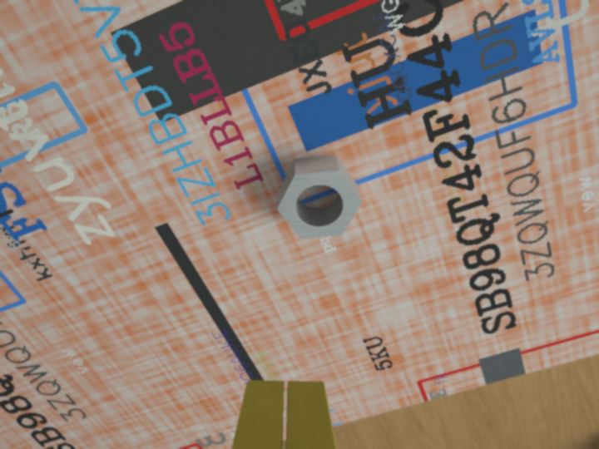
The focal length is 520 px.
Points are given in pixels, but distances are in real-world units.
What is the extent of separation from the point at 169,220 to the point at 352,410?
0.542ft

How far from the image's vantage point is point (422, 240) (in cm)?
25.5

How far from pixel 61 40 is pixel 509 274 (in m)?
0.23

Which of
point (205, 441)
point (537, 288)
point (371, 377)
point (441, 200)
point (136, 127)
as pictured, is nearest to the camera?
point (136, 127)

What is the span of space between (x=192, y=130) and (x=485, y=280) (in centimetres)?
16.5

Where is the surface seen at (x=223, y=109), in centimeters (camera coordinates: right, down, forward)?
(-3.2, -4.9, 21.9)

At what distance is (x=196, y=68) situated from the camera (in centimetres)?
21.0

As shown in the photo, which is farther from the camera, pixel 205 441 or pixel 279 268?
pixel 205 441

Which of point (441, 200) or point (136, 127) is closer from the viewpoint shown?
point (136, 127)

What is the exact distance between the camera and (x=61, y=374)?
296mm

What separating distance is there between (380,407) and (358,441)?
131.1 cm

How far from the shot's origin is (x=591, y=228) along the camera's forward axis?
0.25 m

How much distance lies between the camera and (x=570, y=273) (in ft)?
0.88

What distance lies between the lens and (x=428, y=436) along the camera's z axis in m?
1.50

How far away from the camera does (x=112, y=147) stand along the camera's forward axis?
227mm

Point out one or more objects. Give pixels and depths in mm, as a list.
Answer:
- nut (323, 216): 237 mm

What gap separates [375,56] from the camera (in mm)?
209

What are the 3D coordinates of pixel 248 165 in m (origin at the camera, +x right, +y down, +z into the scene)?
(-0.023, -0.026, 0.232)
